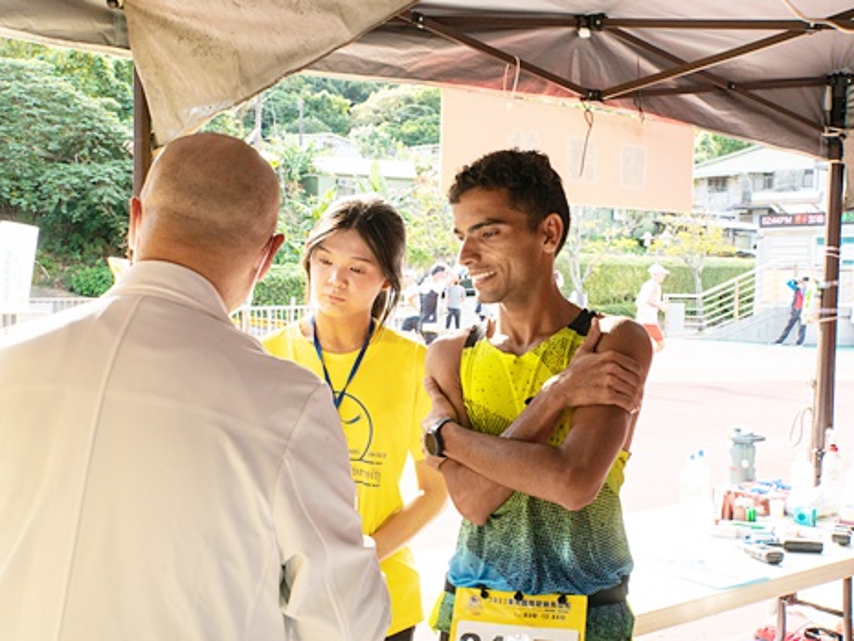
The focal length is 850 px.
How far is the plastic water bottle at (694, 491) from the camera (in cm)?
338.7
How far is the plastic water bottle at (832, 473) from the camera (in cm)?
325.2
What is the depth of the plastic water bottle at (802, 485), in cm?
326.4
